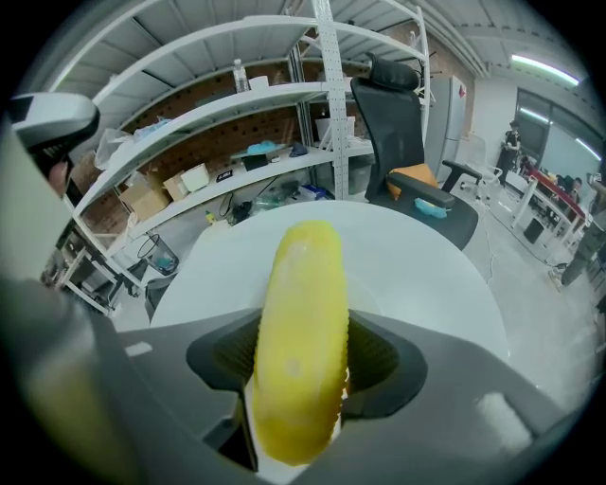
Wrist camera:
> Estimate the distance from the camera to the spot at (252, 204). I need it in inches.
Around 50.4in.
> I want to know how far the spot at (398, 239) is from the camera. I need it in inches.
Around 7.8in.
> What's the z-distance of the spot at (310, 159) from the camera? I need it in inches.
Around 31.6in.
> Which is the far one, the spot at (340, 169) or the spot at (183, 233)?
The spot at (183, 233).
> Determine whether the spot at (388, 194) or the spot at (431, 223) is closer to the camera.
The spot at (431, 223).
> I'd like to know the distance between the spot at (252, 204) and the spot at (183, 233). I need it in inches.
Around 30.7in.
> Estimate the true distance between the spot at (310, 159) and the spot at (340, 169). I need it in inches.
Around 8.9in.
